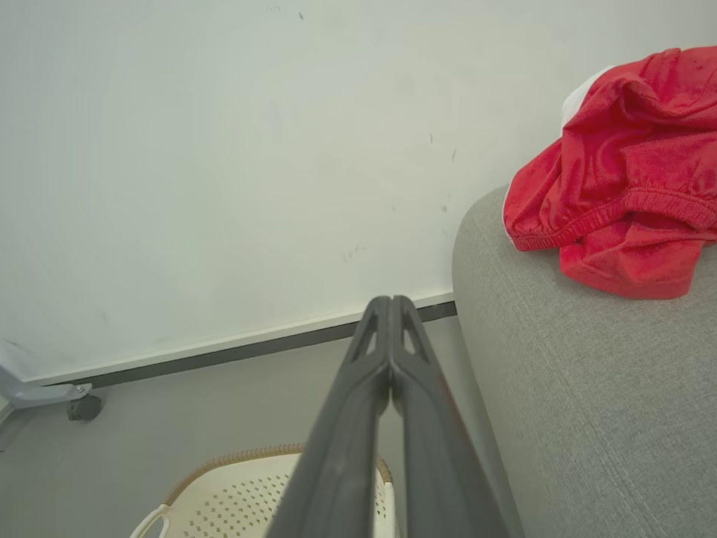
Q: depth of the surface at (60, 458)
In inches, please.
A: Estimated at 29.9 inches.
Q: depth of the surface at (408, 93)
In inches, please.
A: Estimated at 21.8 inches.
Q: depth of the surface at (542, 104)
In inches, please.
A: Estimated at 21.3 inches.
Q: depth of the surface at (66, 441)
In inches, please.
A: Estimated at 31.3 inches.
